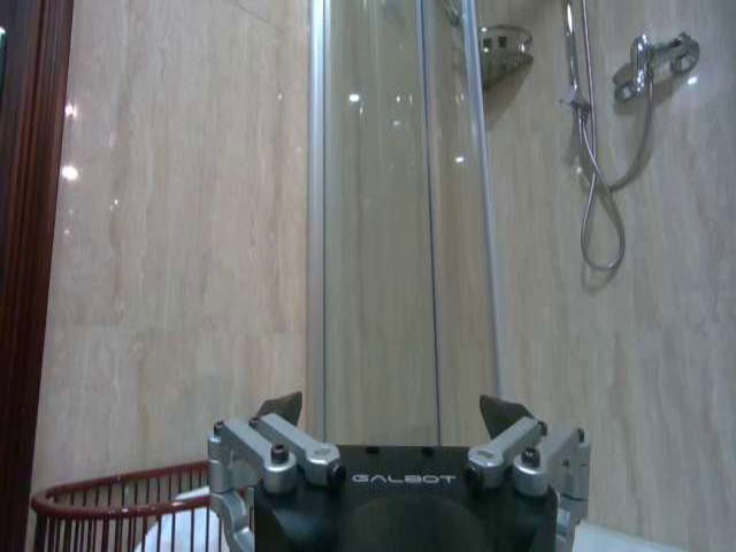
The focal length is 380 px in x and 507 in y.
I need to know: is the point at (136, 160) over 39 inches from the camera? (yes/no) No
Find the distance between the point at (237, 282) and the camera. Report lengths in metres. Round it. Estimated at 0.59 metres.
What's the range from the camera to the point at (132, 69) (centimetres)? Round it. 53 centimetres.
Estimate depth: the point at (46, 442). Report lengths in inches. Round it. It's about 17 inches away.
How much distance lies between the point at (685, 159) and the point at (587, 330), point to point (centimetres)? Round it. About 24 centimetres apart.
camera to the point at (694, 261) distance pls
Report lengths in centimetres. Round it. I'd say 55 centimetres.
